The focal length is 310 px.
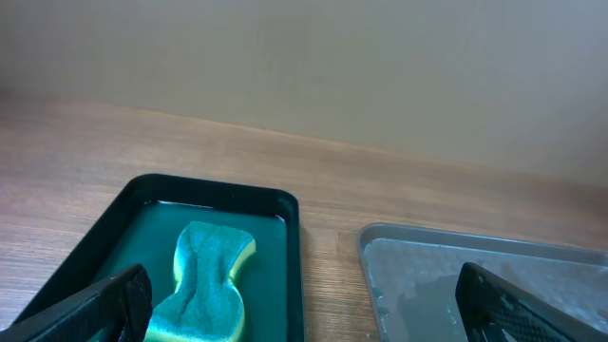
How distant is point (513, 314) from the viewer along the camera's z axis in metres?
0.070

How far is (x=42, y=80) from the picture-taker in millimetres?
551

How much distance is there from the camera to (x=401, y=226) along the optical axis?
39.5 centimetres

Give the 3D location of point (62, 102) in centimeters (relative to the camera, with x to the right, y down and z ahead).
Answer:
(-44.2, -12.8, 55.7)

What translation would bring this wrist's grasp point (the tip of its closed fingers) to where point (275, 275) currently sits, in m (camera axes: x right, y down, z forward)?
(-0.027, 0.069, 0.212)

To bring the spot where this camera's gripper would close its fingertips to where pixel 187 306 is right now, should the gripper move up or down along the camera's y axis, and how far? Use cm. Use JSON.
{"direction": "down", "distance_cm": 6.8}

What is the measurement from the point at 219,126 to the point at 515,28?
54.8 cm

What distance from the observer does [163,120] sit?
0.569 metres

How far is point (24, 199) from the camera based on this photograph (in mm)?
335

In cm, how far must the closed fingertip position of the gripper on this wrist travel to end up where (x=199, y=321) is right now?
16.7

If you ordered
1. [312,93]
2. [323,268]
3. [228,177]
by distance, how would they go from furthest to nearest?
[312,93], [228,177], [323,268]

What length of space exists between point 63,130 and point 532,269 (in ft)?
2.283

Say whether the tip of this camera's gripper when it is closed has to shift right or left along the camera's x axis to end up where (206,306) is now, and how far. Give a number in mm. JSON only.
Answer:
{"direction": "left", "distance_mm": 74}

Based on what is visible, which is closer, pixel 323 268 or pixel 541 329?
pixel 541 329

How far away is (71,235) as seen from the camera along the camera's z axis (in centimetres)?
30.5

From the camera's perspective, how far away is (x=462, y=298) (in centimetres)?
9.3

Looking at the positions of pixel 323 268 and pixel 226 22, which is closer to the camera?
pixel 323 268

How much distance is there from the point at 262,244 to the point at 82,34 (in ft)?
1.585

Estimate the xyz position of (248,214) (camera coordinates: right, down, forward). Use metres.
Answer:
(-0.068, 0.052, 0.377)

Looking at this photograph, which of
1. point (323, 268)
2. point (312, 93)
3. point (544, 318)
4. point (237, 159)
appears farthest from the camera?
point (312, 93)

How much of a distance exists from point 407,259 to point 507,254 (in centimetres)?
15.7

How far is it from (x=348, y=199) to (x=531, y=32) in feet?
1.429

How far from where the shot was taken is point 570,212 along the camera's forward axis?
21.84 inches

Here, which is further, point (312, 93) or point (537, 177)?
point (537, 177)

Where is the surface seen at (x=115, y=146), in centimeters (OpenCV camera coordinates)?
(-28.6, -3.8, 46.3)

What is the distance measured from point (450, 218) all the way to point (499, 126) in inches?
10.99

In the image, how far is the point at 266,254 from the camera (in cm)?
32.9
